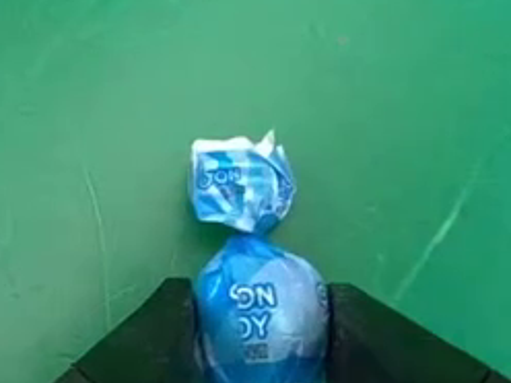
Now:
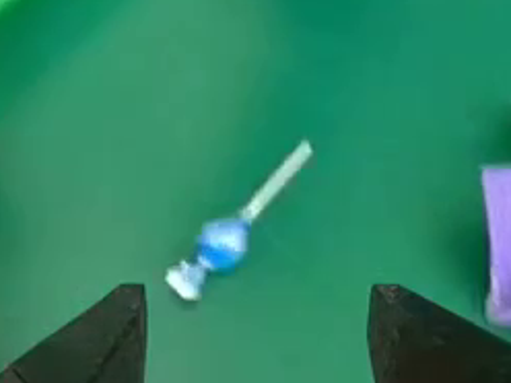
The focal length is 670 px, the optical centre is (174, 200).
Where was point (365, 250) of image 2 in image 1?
out of view
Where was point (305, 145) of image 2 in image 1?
out of view
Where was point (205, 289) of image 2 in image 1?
out of view
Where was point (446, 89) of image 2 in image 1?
out of view
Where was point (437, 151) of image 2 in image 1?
out of view
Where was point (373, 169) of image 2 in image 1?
out of view
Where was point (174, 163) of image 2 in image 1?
out of view
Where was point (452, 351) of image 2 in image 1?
on the gripper
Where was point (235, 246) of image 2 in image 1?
out of view
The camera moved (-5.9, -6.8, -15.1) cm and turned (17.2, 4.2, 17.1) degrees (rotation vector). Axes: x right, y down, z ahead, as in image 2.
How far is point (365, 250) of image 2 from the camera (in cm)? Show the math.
Same point in image 1: out of view, so can't triangulate
Depth by eye ≈ 30.2 cm
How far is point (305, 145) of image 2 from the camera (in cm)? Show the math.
Same point in image 1: out of view, so can't triangulate
Depth by eye ≈ 32.7 cm
